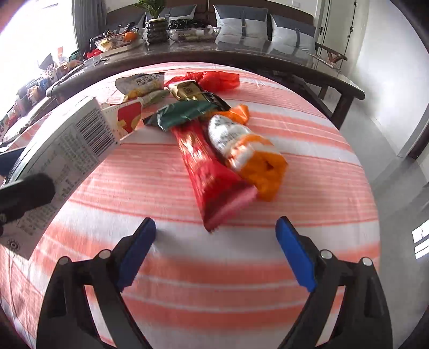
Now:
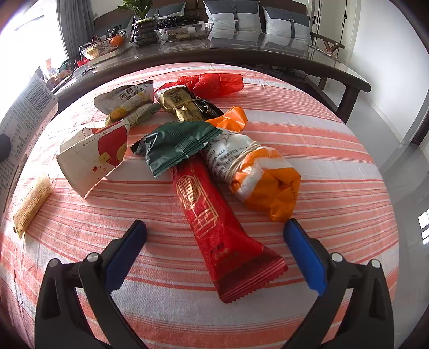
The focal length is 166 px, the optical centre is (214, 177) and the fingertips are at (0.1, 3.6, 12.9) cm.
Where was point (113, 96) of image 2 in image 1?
[131, 80]
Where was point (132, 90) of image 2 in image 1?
[147, 78]
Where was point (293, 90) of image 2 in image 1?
[285, 90]
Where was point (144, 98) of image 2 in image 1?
[157, 85]
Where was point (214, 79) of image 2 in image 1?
[215, 76]
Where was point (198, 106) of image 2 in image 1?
[206, 97]
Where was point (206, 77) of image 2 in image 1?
[209, 74]
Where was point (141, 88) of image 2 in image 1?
[155, 77]
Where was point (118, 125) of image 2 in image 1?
[135, 101]
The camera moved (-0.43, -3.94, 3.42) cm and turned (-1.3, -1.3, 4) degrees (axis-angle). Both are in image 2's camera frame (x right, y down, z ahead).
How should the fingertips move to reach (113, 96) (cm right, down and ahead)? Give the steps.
In image 1: (131, 80)
Lens distortion: significant, but it mostly cancels in the depth
Corrected for the turn = (131, 80) rotated by (1.3, 1.3, -4) degrees = (128, 82)
Parallax in x = 128 - 113 = 15 px
Pixels from centre = 128 - 214 = -86 px
Depth = (focal length × move right - pixels from centre × move ahead) / parallax = (166 × (-0.43) - (-86) × 3.42) / 15 = (-71.38 - (-294.12)) / 15 = 222.74 / 15 = 14.8 cm
Right of the camera ≈ -11.5 cm
Down from the camera ≈ -9.3 cm
Offset = (right, down, depth) - fingertips = (-11.5, -9.3, 14.8) - (0.1, 3.6, 12.9) = (-11.6, -12.9, 1.9) cm
Is that point where the fingertips would close? no
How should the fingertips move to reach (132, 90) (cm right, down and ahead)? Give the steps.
In image 1: (147, 78)
Lens distortion: too large to triangulate
Depth by eye ≈ 17.0 cm
Right of the camera ≈ -10.4 cm
Down from the camera ≈ -11.0 cm
Offset = (right, down, depth) - fingertips = (-10.4, -11.0, 17.0) - (0.1, 3.6, 12.9) = (-10.5, -14.6, 4.1) cm
Is that point where the fingertips would close? no
